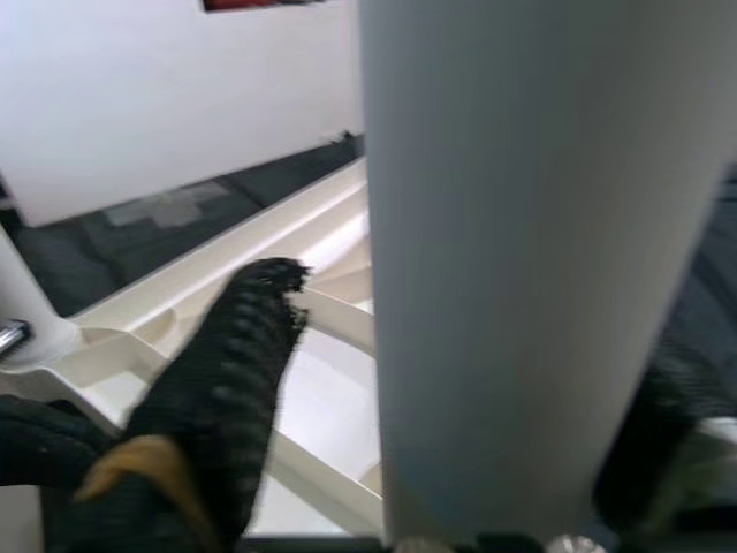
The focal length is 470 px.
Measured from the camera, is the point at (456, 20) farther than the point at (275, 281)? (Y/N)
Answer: N.
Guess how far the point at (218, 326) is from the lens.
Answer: Roughly 7.2 centimetres.
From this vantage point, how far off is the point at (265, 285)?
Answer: Roughly 8.4 centimetres.
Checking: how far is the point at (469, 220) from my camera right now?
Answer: Roughly 5.2 centimetres.
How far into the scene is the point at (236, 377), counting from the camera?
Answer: Roughly 6.6 centimetres.
